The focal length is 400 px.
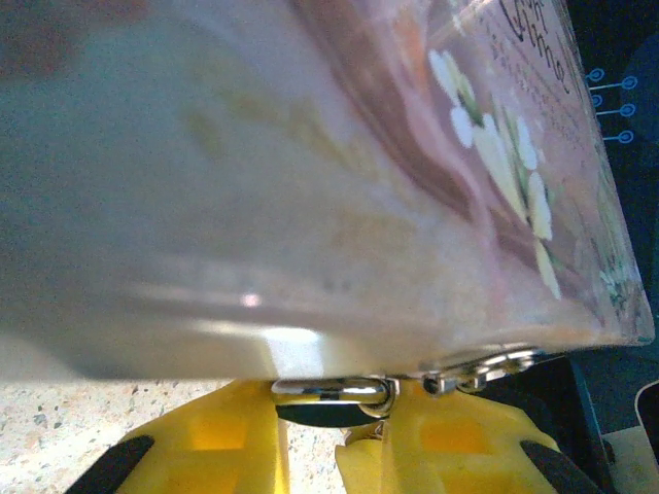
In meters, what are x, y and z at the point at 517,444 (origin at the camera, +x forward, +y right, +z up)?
(0.060, 0.029, -0.030)

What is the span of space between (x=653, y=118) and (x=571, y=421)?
578mm

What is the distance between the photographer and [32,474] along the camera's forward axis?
127 mm

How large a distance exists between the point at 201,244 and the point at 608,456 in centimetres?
17.4

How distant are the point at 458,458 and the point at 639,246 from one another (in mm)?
650

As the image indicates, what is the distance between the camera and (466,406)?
2.83 inches

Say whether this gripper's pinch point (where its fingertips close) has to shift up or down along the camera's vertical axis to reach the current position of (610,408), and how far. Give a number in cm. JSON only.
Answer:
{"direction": "down", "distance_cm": 2.6}

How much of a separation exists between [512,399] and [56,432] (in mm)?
154

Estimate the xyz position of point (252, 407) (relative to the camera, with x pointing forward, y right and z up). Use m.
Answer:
(0.072, -0.014, -0.029)

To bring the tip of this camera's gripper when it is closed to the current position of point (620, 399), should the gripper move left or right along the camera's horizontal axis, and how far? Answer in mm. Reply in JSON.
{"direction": "right", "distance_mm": 106}

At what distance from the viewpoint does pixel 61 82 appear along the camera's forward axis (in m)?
0.031

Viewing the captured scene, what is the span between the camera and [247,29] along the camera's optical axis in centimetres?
4.0

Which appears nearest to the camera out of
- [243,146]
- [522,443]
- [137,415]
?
[243,146]

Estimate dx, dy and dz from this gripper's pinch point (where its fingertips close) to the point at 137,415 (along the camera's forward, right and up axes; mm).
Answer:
(60, -75, -31)

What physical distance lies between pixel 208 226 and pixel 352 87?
0.079ft

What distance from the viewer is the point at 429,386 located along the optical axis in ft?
0.242

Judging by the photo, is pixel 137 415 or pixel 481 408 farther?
pixel 137 415

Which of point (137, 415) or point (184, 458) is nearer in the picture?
point (184, 458)

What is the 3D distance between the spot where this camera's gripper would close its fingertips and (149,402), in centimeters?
10.0

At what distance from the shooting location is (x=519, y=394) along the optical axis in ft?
0.463

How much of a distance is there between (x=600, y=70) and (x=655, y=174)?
0.168 m

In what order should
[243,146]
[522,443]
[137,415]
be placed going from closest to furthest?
[243,146] → [522,443] → [137,415]

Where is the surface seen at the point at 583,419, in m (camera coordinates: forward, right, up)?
(0.147, 0.094, -0.064)

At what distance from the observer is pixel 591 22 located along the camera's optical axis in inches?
22.78

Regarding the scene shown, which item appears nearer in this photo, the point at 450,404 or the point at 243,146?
the point at 243,146

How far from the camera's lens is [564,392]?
0.154 metres

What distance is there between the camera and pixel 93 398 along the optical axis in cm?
14.0
